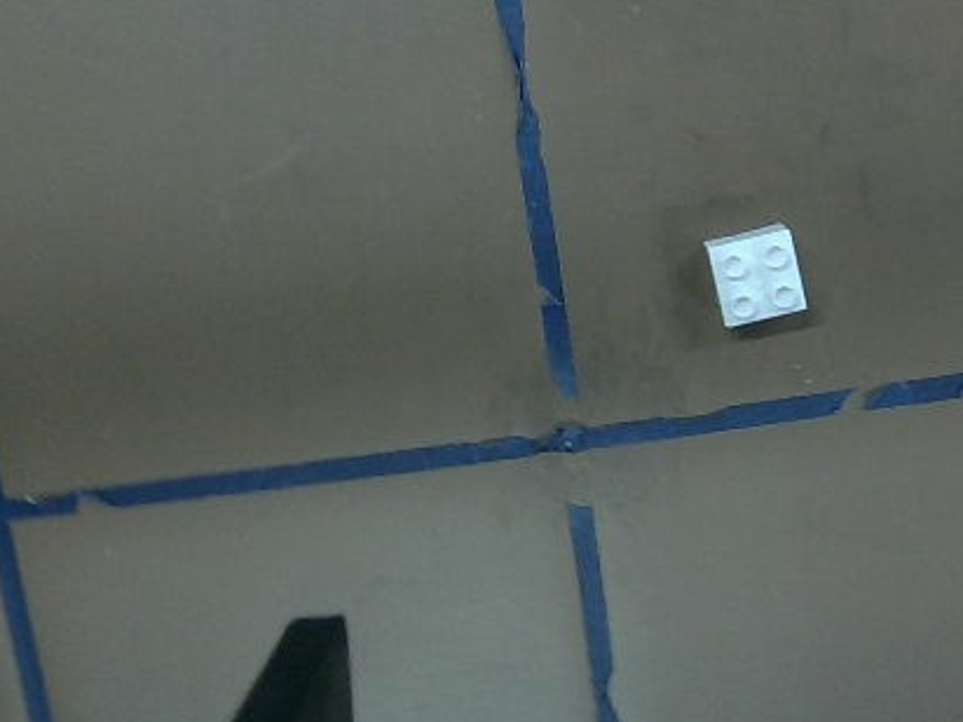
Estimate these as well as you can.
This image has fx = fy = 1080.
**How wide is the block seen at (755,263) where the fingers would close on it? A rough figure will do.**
That'd be about 3 cm.

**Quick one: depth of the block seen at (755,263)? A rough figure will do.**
Roughly 41 cm from the viewpoint.

